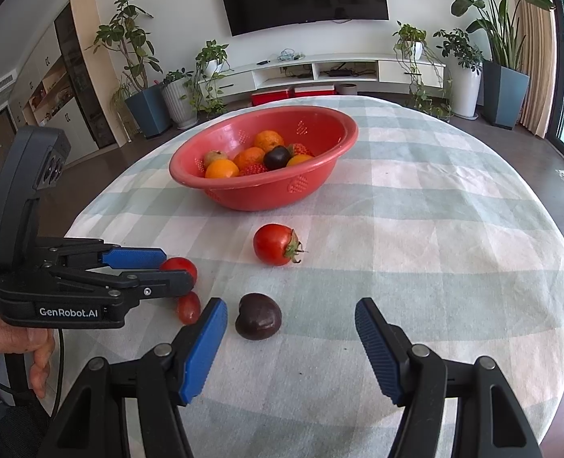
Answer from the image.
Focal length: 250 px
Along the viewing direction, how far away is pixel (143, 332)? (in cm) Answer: 15.9
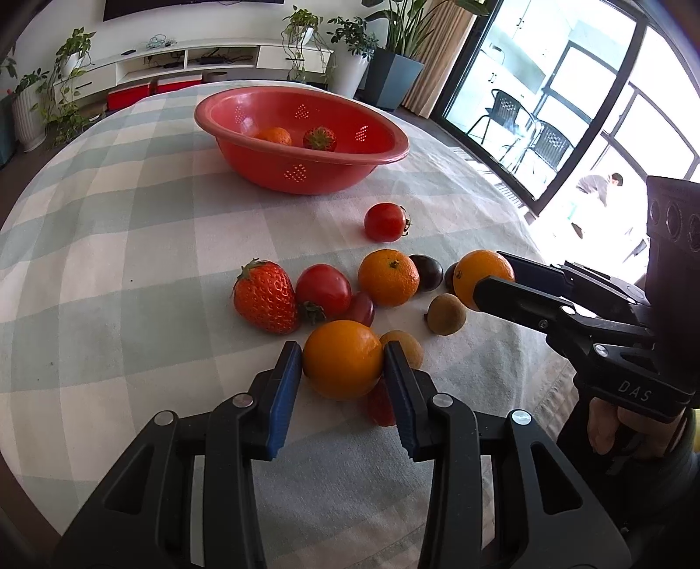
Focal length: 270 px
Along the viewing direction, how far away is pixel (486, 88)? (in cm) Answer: 190.6
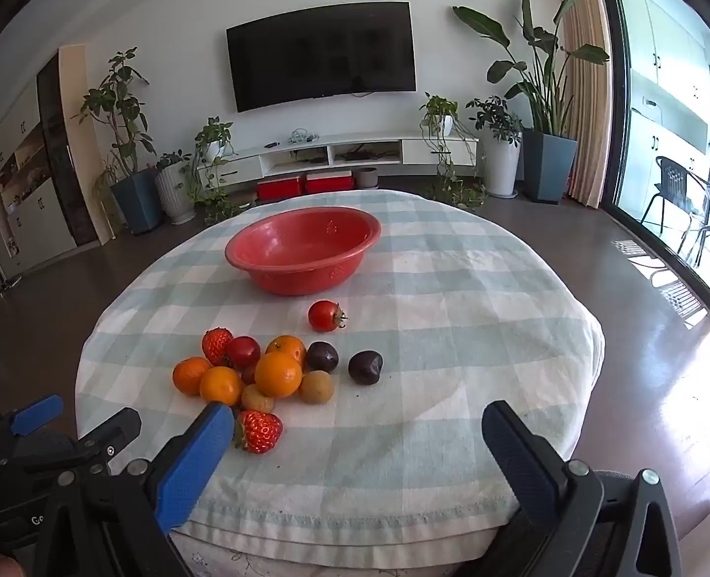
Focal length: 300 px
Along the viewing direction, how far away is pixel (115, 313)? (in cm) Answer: 37.3
